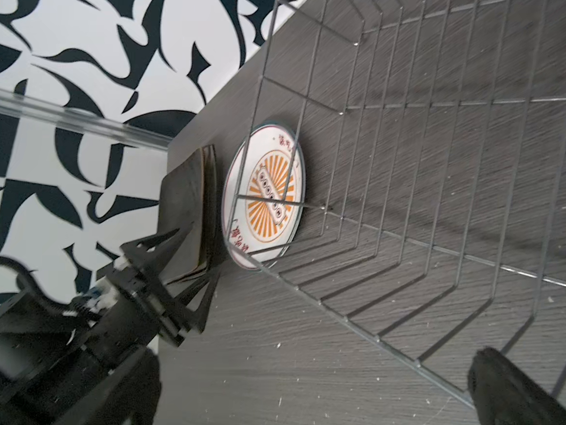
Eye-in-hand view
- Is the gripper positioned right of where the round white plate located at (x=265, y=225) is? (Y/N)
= Y.
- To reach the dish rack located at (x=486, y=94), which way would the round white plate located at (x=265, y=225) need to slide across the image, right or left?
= right
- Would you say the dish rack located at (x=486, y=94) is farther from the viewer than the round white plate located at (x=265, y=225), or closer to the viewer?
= closer
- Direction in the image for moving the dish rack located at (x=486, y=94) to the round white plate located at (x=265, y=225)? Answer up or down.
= down
